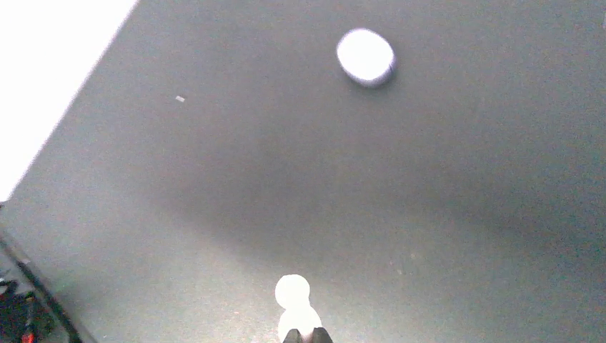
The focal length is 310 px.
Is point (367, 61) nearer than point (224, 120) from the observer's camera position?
Yes

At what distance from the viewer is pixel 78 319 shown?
373 mm

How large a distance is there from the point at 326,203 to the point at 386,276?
84 mm

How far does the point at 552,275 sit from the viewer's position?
211 mm

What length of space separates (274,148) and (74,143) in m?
0.389

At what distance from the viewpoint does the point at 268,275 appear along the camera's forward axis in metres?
0.295

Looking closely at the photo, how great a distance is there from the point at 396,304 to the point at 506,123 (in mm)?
173

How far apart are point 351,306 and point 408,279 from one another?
5.2 centimetres

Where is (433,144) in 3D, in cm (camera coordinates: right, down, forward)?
(11.8, -2.5, 27.3)

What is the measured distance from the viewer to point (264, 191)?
0.328m

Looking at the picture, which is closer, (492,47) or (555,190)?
(555,190)

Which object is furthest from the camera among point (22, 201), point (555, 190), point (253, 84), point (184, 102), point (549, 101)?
point (22, 201)

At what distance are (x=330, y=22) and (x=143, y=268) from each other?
1.197 feet

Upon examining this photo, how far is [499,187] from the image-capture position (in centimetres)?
24.1

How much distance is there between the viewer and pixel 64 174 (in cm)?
49.4

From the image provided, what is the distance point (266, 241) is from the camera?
12.12 inches

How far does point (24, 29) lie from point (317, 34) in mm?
541

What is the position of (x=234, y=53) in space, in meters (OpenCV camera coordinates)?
(-0.090, -0.162, 0.421)

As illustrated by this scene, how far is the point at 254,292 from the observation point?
294 mm

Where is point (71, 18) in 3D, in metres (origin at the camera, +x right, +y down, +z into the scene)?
(-0.440, -0.297, 0.589)

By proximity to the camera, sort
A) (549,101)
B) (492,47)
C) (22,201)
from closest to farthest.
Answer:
(549,101), (492,47), (22,201)

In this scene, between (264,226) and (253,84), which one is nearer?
(264,226)

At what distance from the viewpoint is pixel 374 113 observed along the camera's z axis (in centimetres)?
30.7
